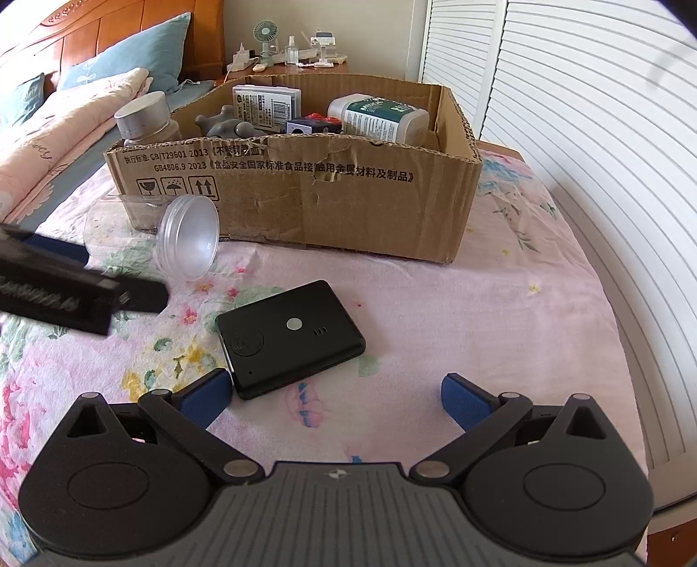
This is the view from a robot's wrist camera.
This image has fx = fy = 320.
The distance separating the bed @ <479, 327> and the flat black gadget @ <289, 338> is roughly 10.6 centimetres.
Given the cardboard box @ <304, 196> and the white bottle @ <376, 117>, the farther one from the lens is the white bottle.
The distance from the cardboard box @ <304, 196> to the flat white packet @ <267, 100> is 18.8 centimetres.
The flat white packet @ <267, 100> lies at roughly 28.7 centimetres from the camera.
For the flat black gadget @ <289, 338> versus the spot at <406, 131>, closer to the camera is the flat black gadget @ <289, 338>.
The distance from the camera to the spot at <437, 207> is 16.9 centimetres.
